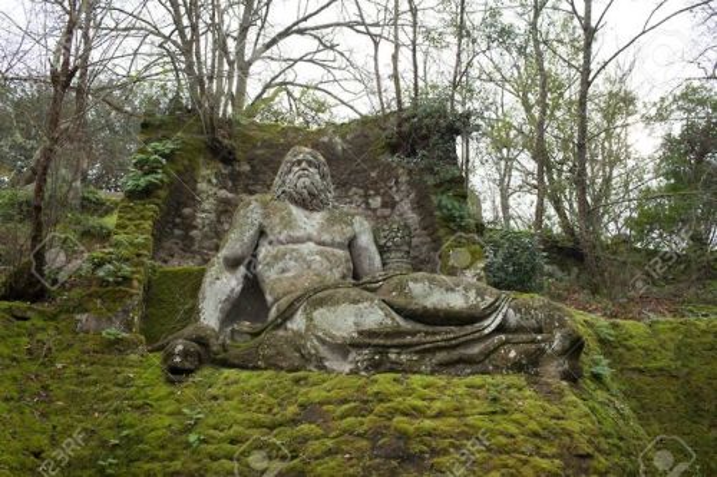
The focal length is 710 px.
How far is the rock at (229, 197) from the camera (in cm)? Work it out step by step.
Edge pixels: (216, 192), (239, 201)
Real size ~ 30.9 cm
Size in pixels = sqrt((239 - 216)**2 + (201 - 192)**2) = 25 px
Distance from the camera = focal length * real size / size in pixels = 710 * 30.9 / 25 = 877.6 cm
